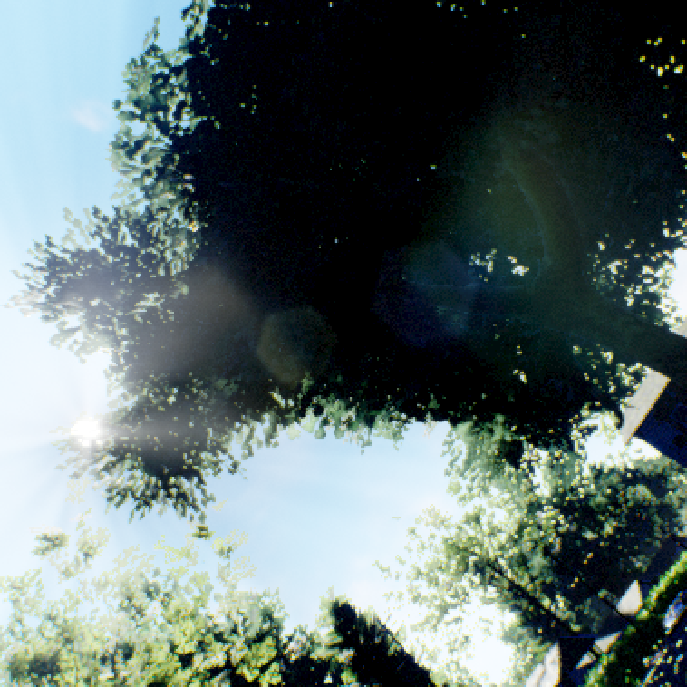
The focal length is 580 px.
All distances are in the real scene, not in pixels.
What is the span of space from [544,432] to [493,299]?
7874mm

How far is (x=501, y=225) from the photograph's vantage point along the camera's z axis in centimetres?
2194

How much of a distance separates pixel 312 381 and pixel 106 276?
835 cm

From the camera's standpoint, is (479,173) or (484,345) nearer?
(479,173)

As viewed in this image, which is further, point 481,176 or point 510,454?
point 510,454

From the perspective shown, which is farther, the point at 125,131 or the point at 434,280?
the point at 434,280

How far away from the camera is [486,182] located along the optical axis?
24137 mm

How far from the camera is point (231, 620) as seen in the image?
184 ft

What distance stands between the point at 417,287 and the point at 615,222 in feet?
28.3

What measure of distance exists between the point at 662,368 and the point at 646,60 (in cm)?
1044

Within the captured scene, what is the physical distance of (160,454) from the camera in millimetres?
17295

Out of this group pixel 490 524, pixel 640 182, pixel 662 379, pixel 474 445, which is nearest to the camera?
pixel 640 182

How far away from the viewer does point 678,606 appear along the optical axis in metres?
28.3

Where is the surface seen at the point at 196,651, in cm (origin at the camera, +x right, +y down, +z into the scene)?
(-1298, 2717, 5272)

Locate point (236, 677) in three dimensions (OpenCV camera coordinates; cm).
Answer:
(-917, 2856, 5121)

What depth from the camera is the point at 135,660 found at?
2669 centimetres

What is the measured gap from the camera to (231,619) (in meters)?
56.1

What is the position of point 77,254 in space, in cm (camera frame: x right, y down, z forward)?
(-852, -289, 1861)

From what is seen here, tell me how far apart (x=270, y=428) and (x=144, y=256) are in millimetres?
8420

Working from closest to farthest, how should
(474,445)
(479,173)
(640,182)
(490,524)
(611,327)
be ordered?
(640,182) < (611,327) < (479,173) < (474,445) < (490,524)

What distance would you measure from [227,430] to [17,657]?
13066 millimetres

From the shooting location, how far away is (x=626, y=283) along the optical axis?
2723 centimetres

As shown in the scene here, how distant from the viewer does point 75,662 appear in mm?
25121
